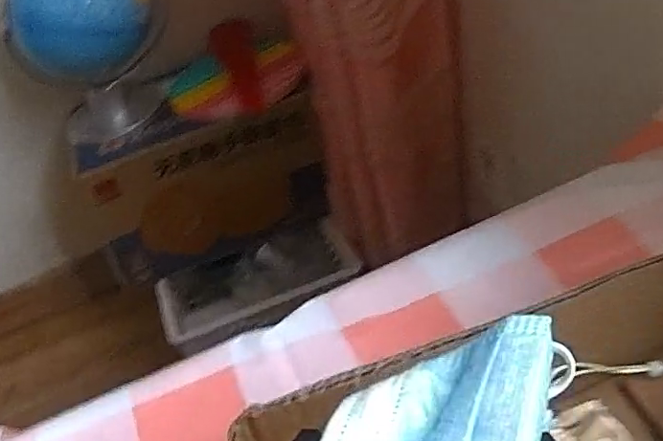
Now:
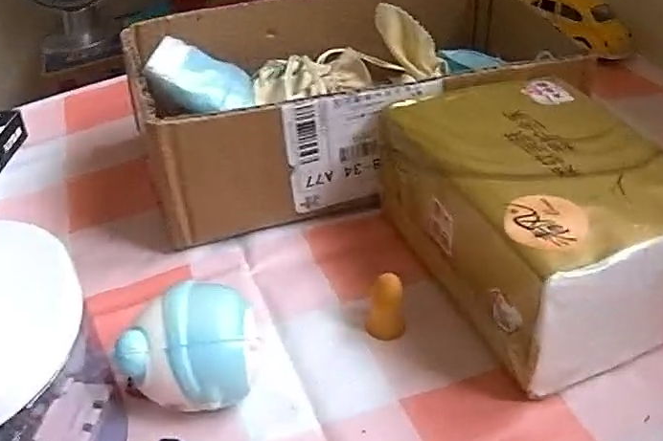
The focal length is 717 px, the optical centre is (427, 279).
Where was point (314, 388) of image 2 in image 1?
out of view
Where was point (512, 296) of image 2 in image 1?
out of view
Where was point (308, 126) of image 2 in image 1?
out of view
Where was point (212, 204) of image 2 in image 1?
out of view
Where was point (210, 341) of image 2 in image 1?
out of view
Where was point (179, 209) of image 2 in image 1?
out of view
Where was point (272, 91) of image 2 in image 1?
out of view
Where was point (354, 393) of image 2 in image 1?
out of view
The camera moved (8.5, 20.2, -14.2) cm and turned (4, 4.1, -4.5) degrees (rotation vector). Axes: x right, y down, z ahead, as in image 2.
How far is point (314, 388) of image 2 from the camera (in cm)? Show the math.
Match in image 1: out of view, so can't triangulate
Depth ≈ 26.2 cm
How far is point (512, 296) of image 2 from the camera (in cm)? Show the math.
Match in image 1: out of view, so can't triangulate
Depth ≈ 24.3 cm
